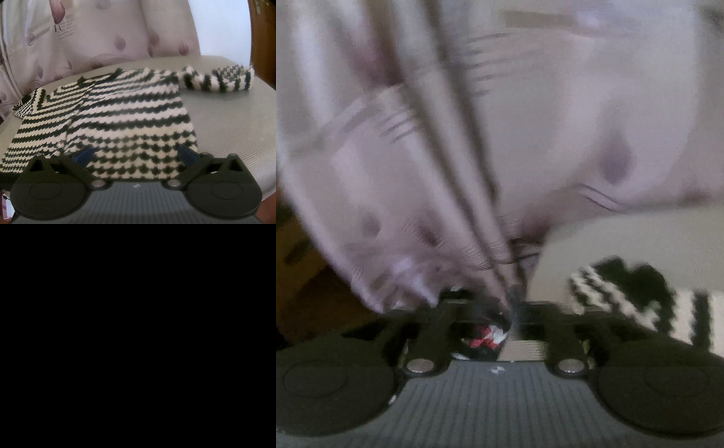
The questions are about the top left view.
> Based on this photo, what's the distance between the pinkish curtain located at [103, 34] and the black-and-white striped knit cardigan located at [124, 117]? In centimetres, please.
48.3 cm
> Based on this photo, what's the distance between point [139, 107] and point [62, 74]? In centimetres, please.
60.1 cm
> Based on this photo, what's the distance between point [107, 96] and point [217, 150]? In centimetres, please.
27.5 cm
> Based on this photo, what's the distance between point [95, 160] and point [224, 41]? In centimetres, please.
79.7 cm
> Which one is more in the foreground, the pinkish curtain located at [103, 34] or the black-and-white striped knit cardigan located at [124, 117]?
the black-and-white striped knit cardigan
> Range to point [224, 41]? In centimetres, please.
50.7 cm
